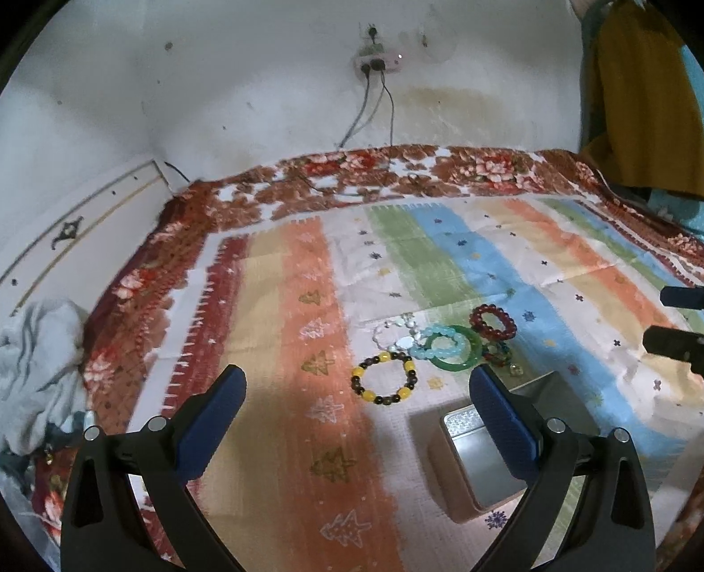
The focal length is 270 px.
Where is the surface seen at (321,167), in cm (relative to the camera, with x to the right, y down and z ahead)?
(-11.5, -44.9, 97.1)

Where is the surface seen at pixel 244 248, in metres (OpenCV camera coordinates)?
(-0.253, -0.089, 0.607)

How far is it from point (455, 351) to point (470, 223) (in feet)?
1.322

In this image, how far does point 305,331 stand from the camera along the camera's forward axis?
38.6 centimetres

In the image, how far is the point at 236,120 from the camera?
879 mm

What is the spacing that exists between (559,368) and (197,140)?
1.321 metres

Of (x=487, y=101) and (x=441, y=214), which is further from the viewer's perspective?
(x=487, y=101)

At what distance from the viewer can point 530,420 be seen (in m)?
0.064

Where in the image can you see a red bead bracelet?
(493, 321)

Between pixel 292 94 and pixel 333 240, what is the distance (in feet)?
2.351

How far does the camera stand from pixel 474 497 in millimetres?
137

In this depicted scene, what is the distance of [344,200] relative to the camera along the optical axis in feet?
2.532

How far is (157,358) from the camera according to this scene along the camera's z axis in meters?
0.346

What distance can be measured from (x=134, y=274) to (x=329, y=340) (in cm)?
56.2

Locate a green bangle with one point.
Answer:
(456,354)

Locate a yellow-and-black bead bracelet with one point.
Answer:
[386, 379]

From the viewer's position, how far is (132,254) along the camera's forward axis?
0.629 m

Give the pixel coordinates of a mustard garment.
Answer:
(643, 96)

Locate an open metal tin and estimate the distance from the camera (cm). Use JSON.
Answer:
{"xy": [480, 461], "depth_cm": 15.8}

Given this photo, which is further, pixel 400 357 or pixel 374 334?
pixel 374 334

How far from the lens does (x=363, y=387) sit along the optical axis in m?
0.303
